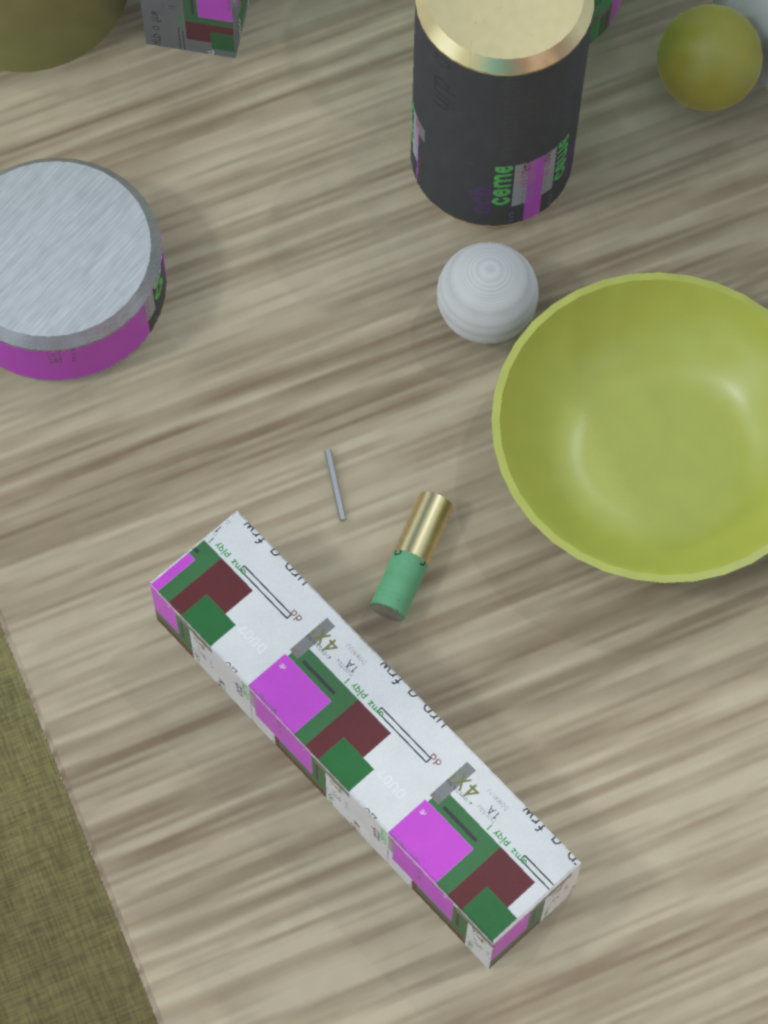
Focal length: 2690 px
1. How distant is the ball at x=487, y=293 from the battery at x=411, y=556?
4in
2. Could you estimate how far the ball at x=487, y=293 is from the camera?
41in
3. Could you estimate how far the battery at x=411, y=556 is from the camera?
40in
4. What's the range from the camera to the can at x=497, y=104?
39in
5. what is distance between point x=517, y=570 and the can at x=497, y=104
7in
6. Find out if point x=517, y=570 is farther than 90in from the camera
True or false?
False
